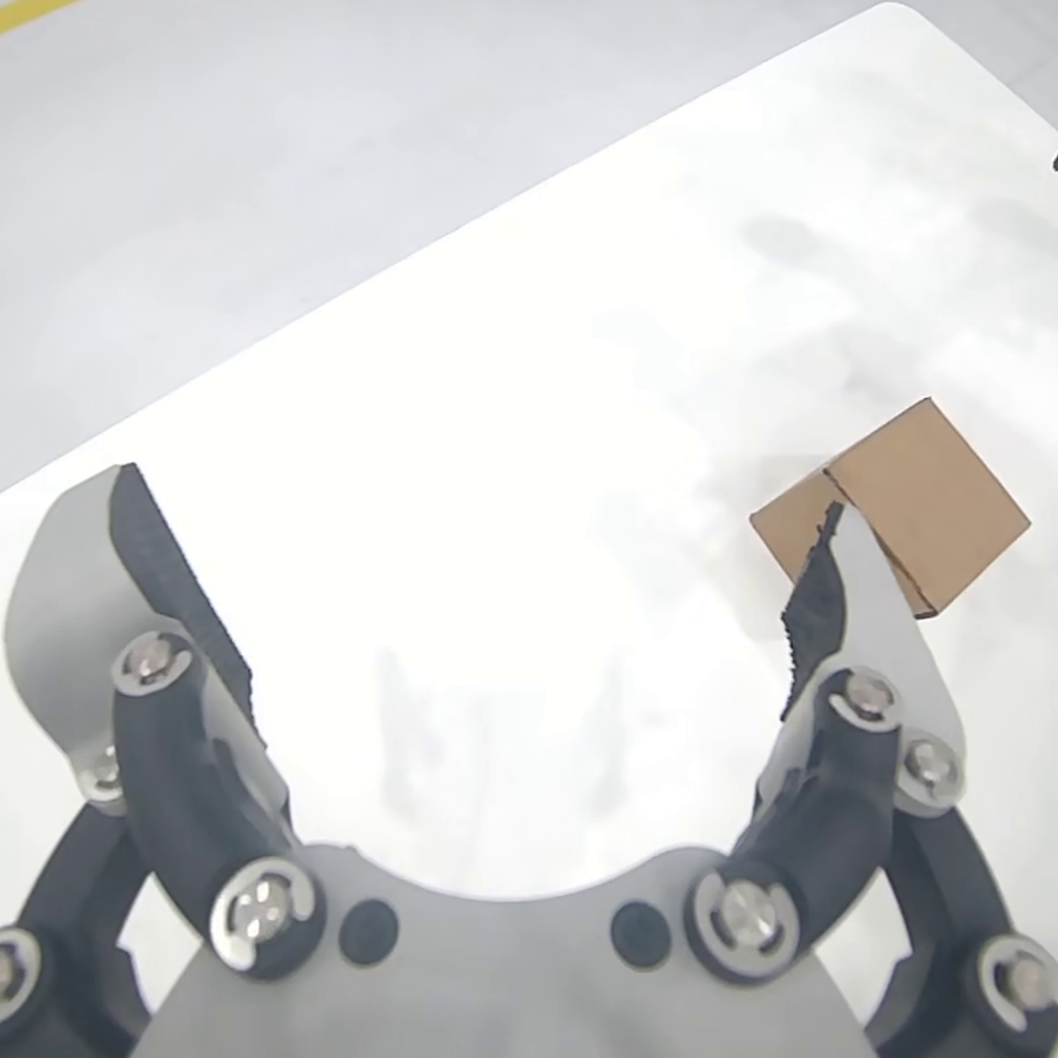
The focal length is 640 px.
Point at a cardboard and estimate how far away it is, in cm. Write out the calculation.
Location: (941, 516)
Edges: (838, 456), (950, 602)
Apparent size = sqrt((950 - 838)**2 + (602 - 456)**2) = 184 px
True size ~ 8.5 cm
Depth = focal length * true size / apparent size = 640 * 8.5 / 184 = 29.6 cm
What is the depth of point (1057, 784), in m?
0.346
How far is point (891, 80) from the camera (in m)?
0.521
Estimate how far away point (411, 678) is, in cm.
32.2
